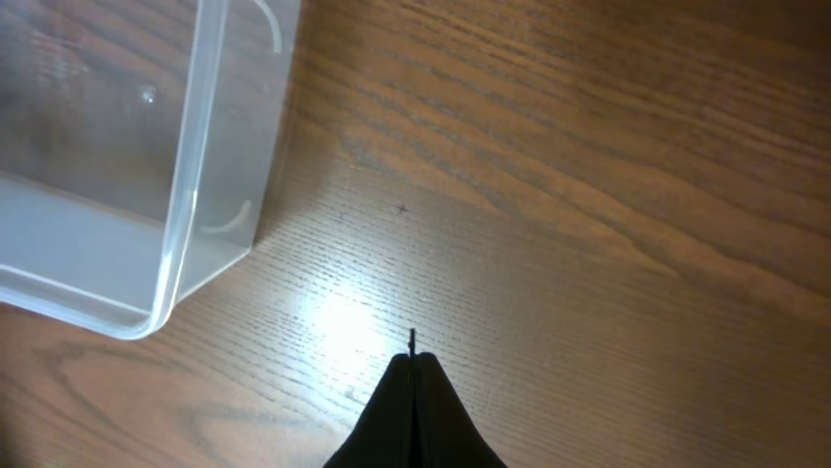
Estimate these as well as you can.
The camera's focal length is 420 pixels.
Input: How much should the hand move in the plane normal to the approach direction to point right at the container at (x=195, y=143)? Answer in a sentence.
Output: The alignment correction needed for the container at (x=195, y=143) in the tool frame is 8.2 cm left and 3.6 cm up.
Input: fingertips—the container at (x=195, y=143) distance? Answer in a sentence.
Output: The container at (x=195, y=143) lies roughly 12.3 cm from the fingertips.
